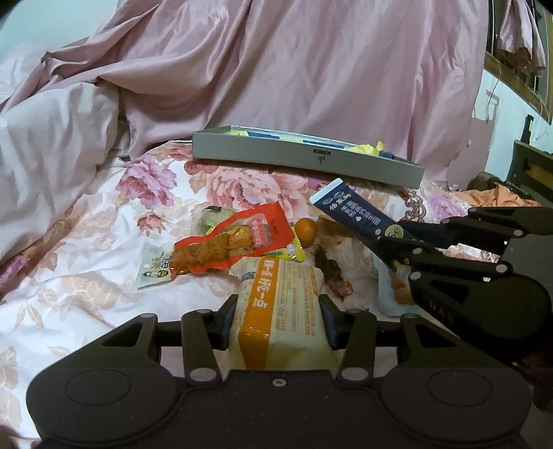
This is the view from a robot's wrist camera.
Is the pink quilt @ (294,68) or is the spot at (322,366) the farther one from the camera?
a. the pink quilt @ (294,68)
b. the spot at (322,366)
a

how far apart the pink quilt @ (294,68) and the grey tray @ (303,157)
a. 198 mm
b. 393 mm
b

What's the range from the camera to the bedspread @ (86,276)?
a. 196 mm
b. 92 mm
a

